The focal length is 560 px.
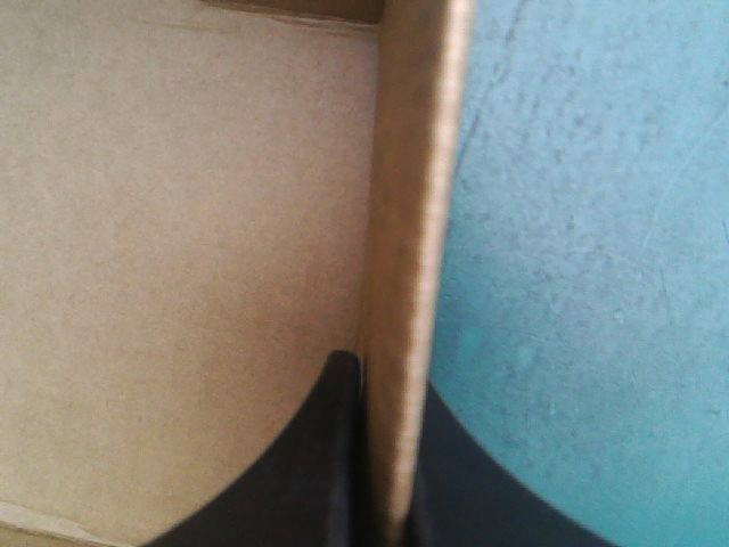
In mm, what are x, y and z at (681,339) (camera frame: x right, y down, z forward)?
(117, 34, 208)

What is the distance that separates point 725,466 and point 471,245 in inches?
4.81

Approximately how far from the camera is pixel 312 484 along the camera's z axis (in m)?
0.072

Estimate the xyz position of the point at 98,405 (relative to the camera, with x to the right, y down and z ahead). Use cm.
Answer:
(-8.6, 5.2, 18.5)

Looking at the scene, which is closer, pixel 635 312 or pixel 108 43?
pixel 108 43

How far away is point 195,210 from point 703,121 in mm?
180

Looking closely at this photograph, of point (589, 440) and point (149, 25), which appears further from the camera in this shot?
point (589, 440)

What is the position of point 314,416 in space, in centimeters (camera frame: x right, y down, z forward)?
(-0.8, 2.7, 9.1)

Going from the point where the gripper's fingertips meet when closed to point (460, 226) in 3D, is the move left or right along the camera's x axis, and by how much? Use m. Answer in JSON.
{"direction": "right", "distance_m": 0.036}

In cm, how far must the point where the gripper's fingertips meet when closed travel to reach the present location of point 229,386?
7.6

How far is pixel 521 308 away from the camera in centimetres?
21.4

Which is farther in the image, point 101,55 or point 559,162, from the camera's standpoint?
point 559,162

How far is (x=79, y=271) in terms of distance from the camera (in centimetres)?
17.8

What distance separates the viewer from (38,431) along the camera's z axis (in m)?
0.188

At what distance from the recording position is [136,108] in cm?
16.9

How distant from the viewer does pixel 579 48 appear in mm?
208

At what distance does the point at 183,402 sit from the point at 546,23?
0.185 meters

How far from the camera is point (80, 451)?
0.188m

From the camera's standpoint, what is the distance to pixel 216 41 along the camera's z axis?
6.48 inches

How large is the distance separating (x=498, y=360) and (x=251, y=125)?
0.413 ft

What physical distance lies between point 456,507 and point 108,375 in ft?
0.490

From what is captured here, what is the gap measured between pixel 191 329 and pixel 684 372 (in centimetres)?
17.5

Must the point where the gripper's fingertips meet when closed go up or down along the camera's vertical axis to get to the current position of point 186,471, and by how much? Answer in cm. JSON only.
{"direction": "down", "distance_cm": 4.2}

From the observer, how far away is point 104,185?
0.173 metres

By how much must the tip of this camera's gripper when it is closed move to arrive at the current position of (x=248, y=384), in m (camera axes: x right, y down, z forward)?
(-0.038, 0.012, 0.059)
